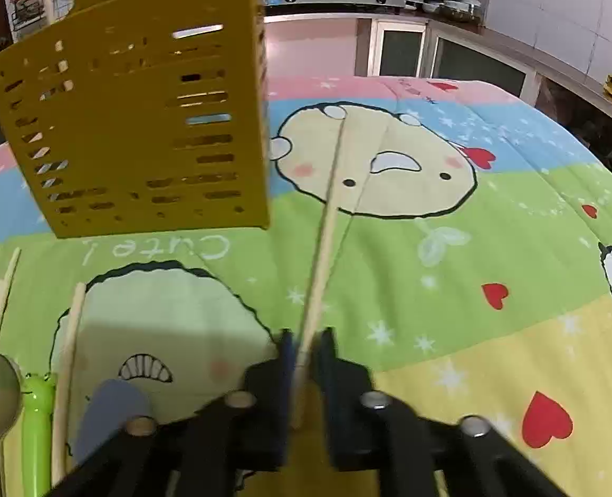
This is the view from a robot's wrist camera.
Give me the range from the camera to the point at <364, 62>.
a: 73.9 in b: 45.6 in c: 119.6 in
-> b: 45.6 in
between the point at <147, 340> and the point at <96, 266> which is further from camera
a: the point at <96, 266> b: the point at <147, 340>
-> a: the point at <96, 266>
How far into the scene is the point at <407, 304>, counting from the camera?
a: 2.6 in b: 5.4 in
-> b: 5.4 in
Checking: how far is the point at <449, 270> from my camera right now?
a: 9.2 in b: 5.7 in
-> b: 5.7 in
